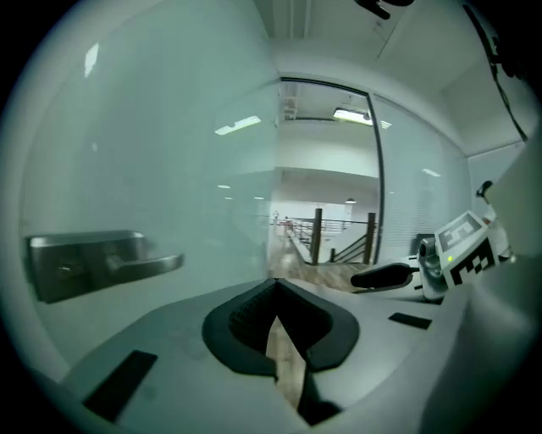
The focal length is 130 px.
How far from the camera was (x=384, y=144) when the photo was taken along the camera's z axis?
774mm

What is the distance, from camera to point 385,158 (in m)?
0.788

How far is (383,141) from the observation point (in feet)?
2.541
